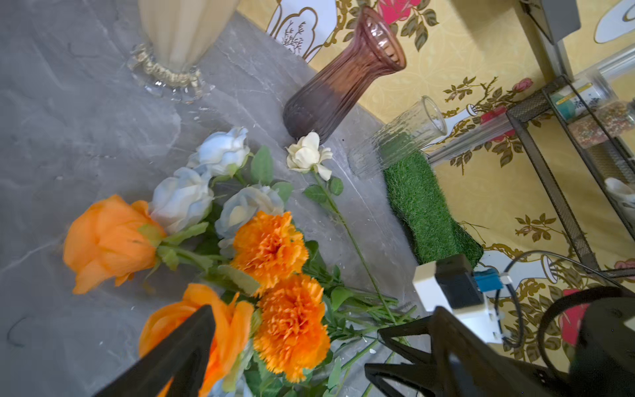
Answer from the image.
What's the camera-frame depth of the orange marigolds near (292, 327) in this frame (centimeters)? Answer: 18.2
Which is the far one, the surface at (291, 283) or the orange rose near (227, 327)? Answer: surface at (291, 283)
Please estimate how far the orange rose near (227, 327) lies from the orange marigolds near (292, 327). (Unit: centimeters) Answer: 5.8
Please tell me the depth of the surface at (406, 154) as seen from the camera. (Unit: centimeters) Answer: 44.6
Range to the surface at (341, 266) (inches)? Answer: 15.7
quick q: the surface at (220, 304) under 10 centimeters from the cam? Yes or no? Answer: No.
